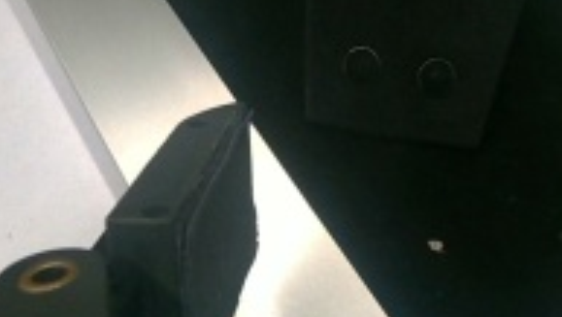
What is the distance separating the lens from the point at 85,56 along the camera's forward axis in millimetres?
164

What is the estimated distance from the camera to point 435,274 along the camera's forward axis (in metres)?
0.126

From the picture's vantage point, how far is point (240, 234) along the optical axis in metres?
0.088

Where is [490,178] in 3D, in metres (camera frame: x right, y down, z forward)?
(0.046, 0.005, 0.134)

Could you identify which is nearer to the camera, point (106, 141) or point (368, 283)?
point (368, 283)

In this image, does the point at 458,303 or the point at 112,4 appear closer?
the point at 458,303

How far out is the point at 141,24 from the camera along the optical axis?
0.167m

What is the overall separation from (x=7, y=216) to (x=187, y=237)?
0.091 metres

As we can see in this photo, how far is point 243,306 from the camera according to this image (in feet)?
0.426

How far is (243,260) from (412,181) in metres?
0.058

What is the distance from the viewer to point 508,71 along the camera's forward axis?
0.146m

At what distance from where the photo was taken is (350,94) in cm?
13.9

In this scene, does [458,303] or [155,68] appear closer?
[458,303]

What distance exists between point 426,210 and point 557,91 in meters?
0.044

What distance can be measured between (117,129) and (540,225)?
9.6cm

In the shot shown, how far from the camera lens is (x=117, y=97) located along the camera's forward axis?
15.7 centimetres

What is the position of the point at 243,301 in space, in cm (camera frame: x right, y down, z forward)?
(-0.7, 2.8, 13.0)

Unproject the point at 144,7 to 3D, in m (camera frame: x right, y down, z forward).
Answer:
(-0.036, -0.040, 0.170)

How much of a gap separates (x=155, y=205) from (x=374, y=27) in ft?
0.253

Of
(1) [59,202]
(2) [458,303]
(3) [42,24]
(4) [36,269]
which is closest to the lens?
(4) [36,269]

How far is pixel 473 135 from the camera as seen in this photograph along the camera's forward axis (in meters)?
0.137

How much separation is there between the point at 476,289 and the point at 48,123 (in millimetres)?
103

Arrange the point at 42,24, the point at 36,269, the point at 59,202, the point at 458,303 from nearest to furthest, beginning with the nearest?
the point at 36,269 < the point at 458,303 < the point at 59,202 < the point at 42,24
